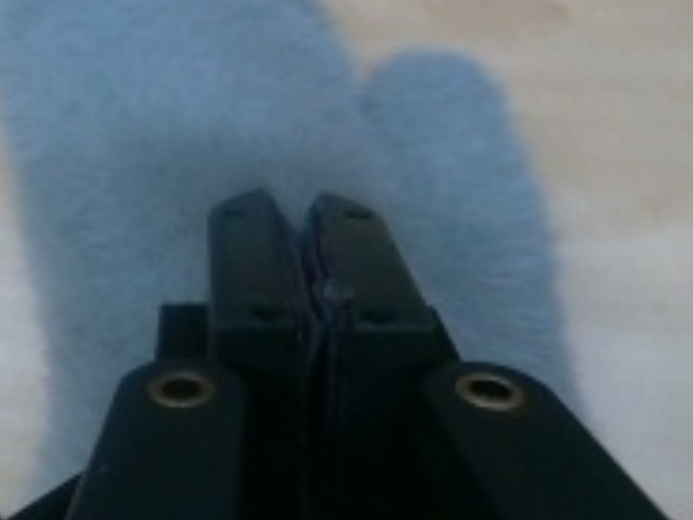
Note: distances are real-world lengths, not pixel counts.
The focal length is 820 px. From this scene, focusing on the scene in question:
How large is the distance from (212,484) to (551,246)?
149 millimetres

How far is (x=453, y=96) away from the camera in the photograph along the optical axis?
0.21m

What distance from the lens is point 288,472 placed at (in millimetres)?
82

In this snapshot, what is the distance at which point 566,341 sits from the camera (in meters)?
0.19

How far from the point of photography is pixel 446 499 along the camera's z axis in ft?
0.23

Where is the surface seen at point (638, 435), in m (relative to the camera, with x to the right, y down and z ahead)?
(0.058, 0.035, 0.180)

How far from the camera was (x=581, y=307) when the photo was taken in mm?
194

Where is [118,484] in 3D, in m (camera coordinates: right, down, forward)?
(-0.017, 0.017, 0.059)

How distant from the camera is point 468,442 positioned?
6.9 cm

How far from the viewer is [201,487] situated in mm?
60

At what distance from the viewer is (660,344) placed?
0.628 ft

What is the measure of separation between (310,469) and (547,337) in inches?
4.14

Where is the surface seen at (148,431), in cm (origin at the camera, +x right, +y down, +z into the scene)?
(-1.6, 1.4, 6.6)

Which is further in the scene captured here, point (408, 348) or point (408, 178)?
point (408, 178)

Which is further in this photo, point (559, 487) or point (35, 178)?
point (35, 178)

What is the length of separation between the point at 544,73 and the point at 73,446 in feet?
0.51

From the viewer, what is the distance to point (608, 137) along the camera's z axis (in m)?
0.22

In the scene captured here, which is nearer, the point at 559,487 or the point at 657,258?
the point at 559,487

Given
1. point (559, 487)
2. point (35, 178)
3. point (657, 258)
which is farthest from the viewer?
point (657, 258)

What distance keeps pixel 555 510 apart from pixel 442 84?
16.3 centimetres

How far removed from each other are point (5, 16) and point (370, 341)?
7.11 inches

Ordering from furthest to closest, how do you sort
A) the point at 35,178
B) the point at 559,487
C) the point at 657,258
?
the point at 657,258
the point at 35,178
the point at 559,487

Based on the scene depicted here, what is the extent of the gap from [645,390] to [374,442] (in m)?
0.12
